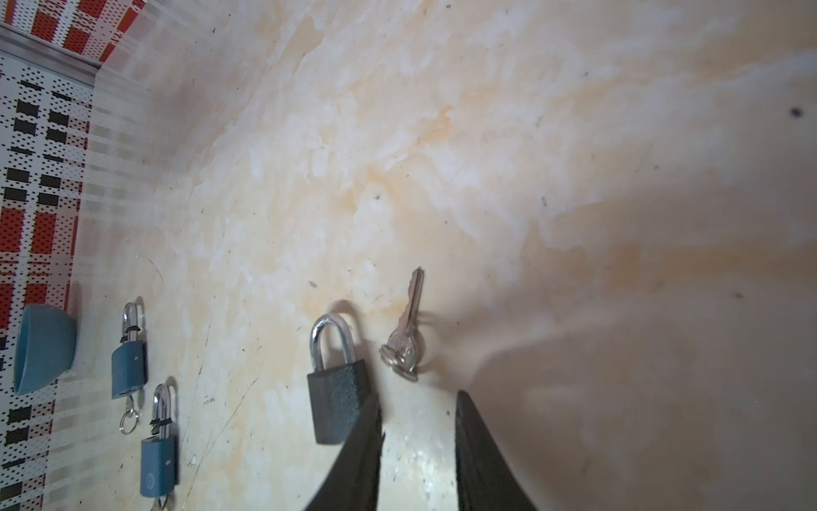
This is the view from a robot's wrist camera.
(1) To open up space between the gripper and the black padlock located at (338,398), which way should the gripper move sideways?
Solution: Right.
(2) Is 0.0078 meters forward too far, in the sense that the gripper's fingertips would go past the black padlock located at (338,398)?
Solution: Nope.
